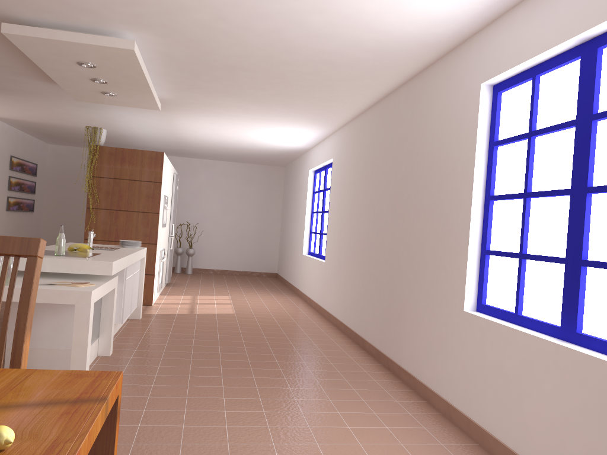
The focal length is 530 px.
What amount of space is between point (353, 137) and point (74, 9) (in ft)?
11.4

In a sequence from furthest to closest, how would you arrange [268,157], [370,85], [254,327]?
[268,157] > [254,327] > [370,85]

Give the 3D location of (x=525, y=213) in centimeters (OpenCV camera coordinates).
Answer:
(122, -8, 289)

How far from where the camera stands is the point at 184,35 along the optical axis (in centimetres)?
386

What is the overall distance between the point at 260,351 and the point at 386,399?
1481 mm

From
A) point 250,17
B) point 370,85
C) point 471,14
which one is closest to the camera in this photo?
point 471,14

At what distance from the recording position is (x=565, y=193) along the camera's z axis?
2577 millimetres

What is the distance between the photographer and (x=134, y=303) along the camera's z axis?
5564mm

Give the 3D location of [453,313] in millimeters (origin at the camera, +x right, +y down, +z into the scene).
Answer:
(980, 561, 3441)

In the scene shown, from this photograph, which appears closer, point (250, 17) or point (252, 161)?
point (250, 17)

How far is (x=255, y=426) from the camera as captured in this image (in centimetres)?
300

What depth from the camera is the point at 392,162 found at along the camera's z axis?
15.8ft

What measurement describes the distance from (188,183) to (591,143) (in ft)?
32.3

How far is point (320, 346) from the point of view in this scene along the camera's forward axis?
5.17 m

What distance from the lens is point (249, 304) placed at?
752 centimetres

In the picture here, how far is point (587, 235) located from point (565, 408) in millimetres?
787

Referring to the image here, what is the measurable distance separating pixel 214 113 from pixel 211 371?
360 centimetres

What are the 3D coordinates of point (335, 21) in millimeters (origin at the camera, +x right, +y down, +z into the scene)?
(204, -1330, 3385)

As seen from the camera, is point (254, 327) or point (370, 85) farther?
point (254, 327)

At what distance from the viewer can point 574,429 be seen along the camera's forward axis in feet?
7.45

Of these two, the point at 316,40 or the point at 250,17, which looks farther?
the point at 316,40

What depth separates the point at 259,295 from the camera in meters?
8.55

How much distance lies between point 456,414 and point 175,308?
4.30m
